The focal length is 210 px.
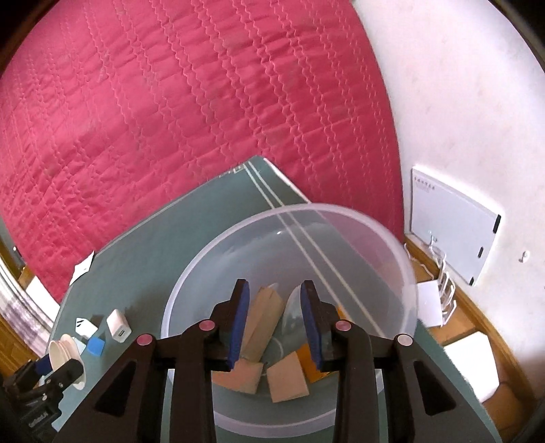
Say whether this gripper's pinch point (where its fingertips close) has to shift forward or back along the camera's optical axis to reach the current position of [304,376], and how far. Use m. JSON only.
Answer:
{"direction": "back", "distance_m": 0.023}

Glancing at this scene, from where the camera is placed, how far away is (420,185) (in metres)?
0.63

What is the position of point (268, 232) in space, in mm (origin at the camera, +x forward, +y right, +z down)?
(250, -5, 2)

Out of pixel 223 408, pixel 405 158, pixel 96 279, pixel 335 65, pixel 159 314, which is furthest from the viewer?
pixel 405 158

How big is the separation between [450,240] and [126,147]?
1103 millimetres

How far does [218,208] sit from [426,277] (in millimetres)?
946

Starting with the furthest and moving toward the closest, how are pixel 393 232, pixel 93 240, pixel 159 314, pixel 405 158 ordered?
pixel 393 232 > pixel 405 158 > pixel 93 240 > pixel 159 314

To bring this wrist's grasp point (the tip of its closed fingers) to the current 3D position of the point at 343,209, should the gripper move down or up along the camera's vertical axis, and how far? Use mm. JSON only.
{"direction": "up", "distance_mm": 59}

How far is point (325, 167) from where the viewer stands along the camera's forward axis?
0.61 meters

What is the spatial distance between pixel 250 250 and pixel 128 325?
20.7 cm

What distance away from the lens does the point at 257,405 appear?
0.392 ft

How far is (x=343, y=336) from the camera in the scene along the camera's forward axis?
0.07m

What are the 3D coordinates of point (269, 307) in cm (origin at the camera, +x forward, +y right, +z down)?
(15.8, -0.2, 6.1)

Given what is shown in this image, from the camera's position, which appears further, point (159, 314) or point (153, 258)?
point (153, 258)

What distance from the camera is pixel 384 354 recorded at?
0.213 feet

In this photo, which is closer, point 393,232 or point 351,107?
point 351,107

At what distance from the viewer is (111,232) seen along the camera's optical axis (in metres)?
0.54

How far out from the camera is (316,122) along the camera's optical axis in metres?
0.54

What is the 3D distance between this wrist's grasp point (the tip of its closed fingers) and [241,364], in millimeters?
72

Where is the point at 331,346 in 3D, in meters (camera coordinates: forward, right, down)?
(0.071, 0.023, 0.045)

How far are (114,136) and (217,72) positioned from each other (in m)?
0.33

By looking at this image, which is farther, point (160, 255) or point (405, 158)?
point (405, 158)

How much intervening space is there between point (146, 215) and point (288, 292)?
54.8 centimetres

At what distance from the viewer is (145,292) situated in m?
0.28

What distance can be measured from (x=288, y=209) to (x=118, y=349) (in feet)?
1.00

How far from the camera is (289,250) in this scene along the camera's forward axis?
0.23 meters

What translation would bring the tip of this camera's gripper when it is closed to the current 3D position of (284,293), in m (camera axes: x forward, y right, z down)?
(0.063, 0.010, 0.023)
